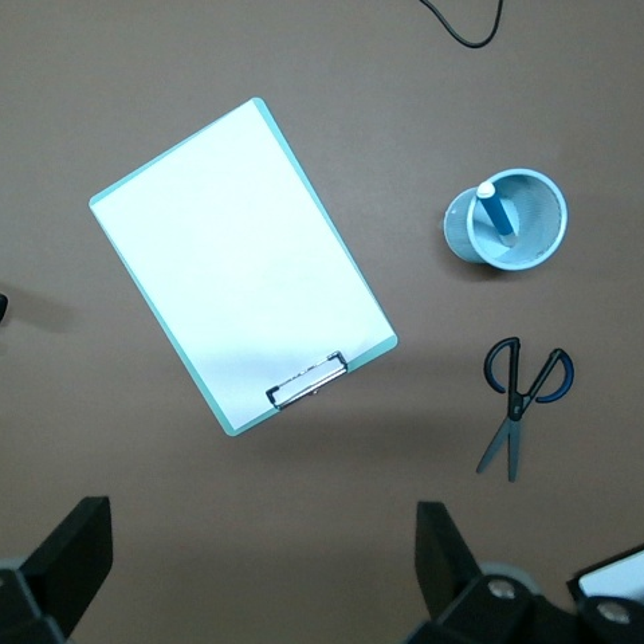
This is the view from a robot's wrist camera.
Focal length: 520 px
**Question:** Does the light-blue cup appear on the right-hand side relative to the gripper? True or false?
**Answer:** true

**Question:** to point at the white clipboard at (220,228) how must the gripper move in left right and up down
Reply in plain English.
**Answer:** Slide 7.4 cm to the left and 11.6 cm up.

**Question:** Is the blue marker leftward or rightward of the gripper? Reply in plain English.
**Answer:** Right.

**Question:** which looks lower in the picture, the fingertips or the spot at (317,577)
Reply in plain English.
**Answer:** In the picture, the spot at (317,577) appears lower than the fingertips.

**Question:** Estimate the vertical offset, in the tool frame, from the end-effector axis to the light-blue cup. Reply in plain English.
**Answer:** Looks like 13.8 cm up.

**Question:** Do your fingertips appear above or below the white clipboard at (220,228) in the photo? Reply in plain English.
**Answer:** The fingertips appear below the white clipboard at (220,228) in the photo.

